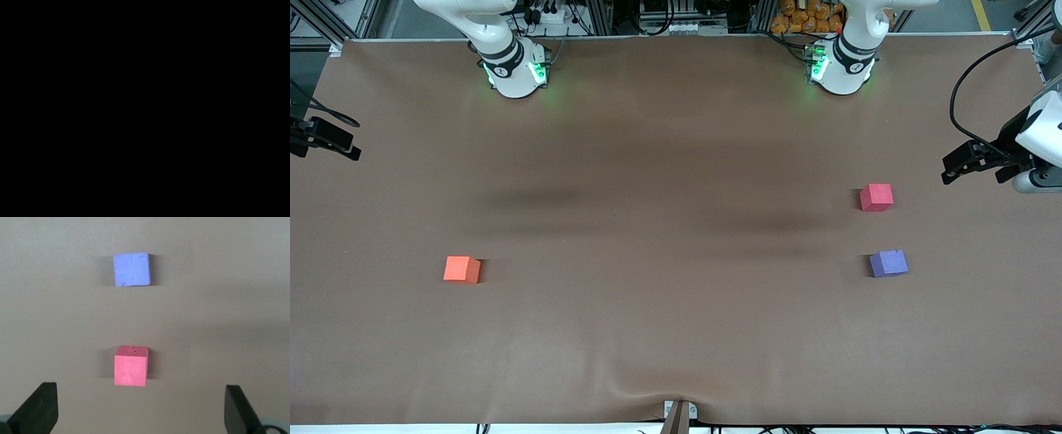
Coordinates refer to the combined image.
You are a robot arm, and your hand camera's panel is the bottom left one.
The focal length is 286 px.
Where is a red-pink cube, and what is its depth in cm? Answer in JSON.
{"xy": [131, 367], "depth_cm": 53.9}
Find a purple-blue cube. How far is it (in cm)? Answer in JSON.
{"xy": [133, 270], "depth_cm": 51.5}
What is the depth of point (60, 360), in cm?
60.0
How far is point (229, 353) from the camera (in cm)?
59.1
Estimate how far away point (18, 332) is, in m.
0.595
